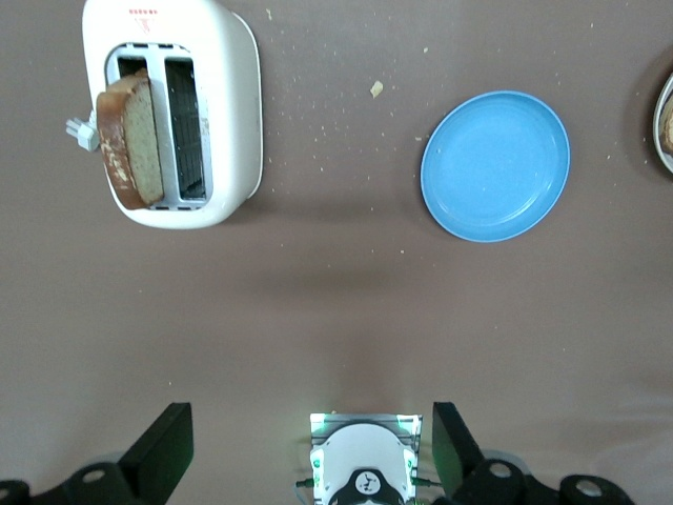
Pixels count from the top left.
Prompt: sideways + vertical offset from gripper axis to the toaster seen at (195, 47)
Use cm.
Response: Left by 11.7 cm; up by 22.8 cm

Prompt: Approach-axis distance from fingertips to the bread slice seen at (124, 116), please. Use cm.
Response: 16.4 cm

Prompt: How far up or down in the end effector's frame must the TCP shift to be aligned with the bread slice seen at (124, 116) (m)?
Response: Up by 0.158 m

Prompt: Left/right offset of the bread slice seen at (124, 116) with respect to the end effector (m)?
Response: Left by 0.157 m

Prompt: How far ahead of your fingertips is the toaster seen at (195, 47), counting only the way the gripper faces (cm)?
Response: 21.1 cm

